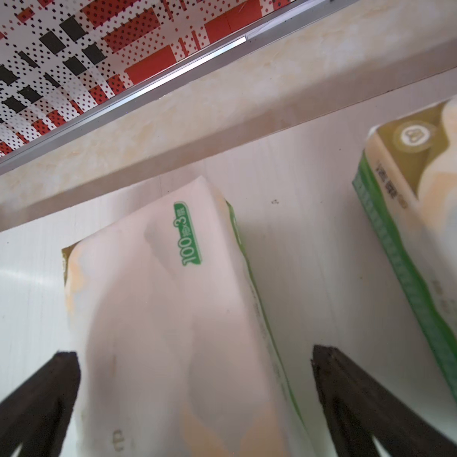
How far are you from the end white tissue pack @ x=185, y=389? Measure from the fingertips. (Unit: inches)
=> The gap is 0.4 in.
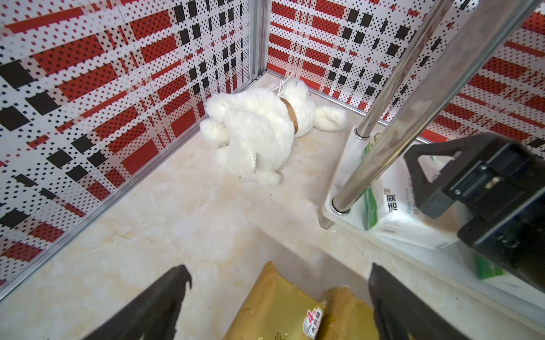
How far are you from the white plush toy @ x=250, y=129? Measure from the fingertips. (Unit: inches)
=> The gap is 8.2 in.
